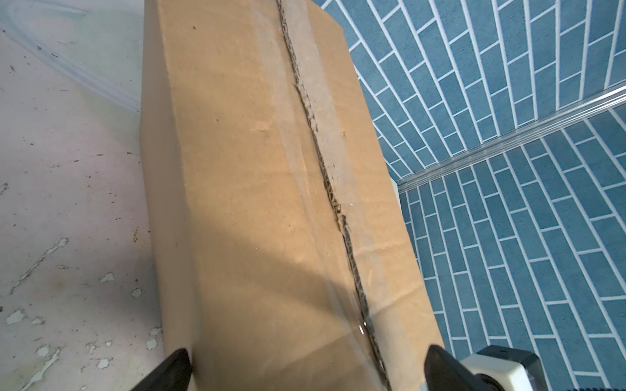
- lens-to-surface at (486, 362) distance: 0.138 metres
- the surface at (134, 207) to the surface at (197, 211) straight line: 0.182 metres
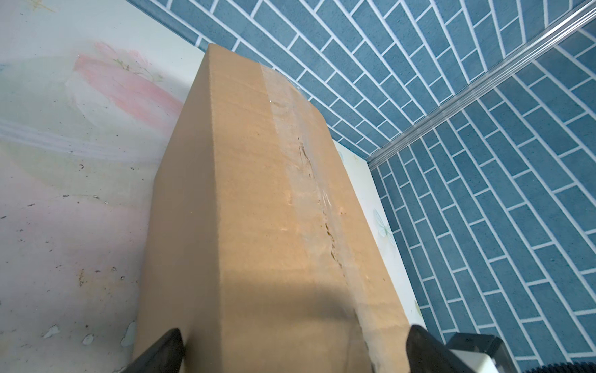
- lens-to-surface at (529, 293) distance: 0.492 metres
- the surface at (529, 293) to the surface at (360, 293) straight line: 0.626 metres
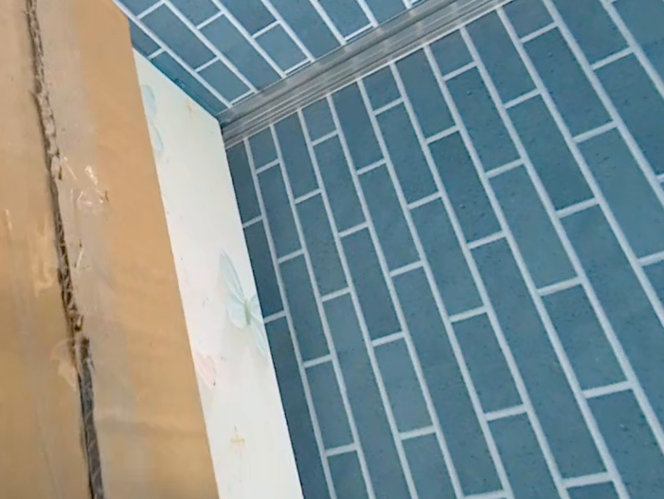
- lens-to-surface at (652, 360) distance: 0.694 metres
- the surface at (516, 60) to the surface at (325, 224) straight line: 0.268 metres
